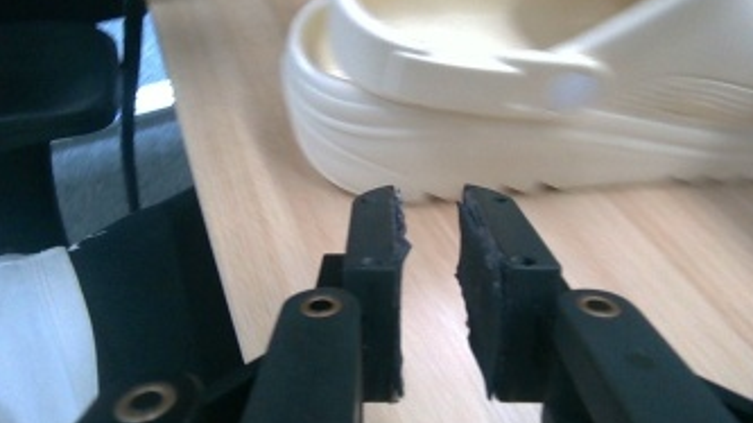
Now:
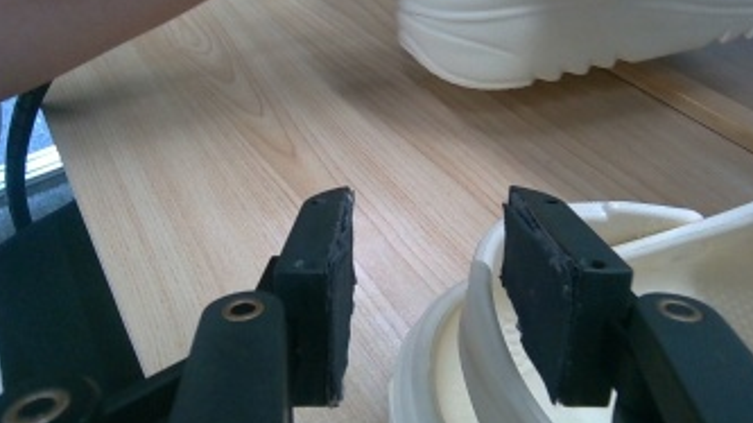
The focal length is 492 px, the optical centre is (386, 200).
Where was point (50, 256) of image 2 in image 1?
[161, 262]
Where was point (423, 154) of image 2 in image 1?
[644, 233]
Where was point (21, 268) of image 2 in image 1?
[129, 271]
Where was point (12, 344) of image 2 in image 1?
[114, 368]
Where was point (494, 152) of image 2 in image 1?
[741, 246]
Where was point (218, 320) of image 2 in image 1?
on the gripper
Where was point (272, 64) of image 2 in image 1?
hidden
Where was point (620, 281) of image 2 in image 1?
on the gripper
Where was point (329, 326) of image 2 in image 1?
on the gripper
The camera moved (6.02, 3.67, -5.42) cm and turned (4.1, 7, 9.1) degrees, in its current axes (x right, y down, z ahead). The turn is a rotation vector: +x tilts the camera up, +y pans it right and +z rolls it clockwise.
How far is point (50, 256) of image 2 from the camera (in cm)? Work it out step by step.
In image 1: (161, 262)
Lens distortion: small
With the camera's turn undone = (161, 262) rotated by (-4.1, -7, -9.1) degrees = (97, 346)
Shift in y = 346 - 256 = 90 px
Pixels from centre = 346 - 200 = 146 px
Depth = (focal length * move down - pixels from centre * move ahead) / shift = (492 * 3.67 - 146 * (-5.42)) / 90 = (1805.64 - (-791.32)) / 90 = 2596.96 / 90 = 28.9 cm
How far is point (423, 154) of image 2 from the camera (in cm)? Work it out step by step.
In image 1: (644, 233)
Lens distortion: small
With the camera's turn undone = (644, 233) rotated by (-4.1, -7, -9.1) degrees = (577, 231)
Shift in x = 577 - 423 = 154 px
Pixels from centre = 577 - 386 = 191 px
Depth = (focal length * move right - pixels from centre * move ahead) / shift = (492 * 6.02 - 191 * (-5.42)) / 154 = (2961.84 - (-1035.22)) / 154 = 3997.06 / 154 = 26.0 cm
